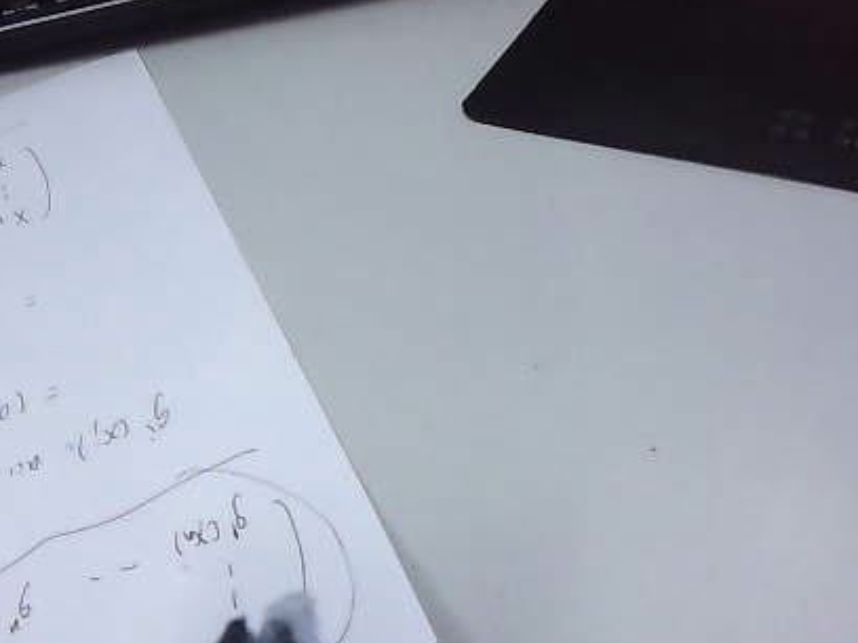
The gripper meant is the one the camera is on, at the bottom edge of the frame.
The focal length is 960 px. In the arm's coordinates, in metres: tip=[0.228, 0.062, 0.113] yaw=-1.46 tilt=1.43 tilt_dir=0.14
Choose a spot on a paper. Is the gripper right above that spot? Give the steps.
Paper: pixel (1, 439)
Spot straight below the gripper: below the picture
Offset right in the picture ≈ -0.112 m
Offset up in the picture ≈ 0.117 m
Picture right, in the arm's axes = (cos(yaw), sin(yaw)) = (cos(-1.46), sin(-1.46)) = (0.111, -0.994)
Picture up, in the arm's axes = (-sin(yaw), cos(yaw)) = (0.994, 0.111)
Move = offset right · picture right + offset up · picture up = -0.112 · (0.111, -0.994) + 0.117 · (0.994, 0.111) = (0.104, 0.124) m
Target = tip + move = (0.228, 0.062) + (0.104, 0.124) = (0.332, 0.186) m
Length of the move = √(0.104² + 0.124²) = 0.162 m
Lined up (within 0.02 m)? 0.162 ≥ 0.02, so no
